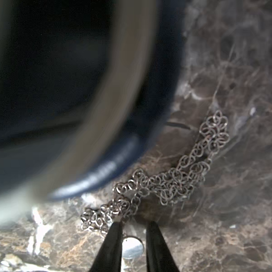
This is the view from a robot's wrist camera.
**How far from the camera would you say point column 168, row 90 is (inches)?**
3.0 inches

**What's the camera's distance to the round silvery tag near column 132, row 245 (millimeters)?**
105 millimeters

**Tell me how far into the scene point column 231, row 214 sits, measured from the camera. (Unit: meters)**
0.096 meters

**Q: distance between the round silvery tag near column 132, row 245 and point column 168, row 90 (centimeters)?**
9.8 centimeters

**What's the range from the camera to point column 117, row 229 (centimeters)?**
8.0 centimeters

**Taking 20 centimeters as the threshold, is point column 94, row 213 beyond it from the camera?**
no

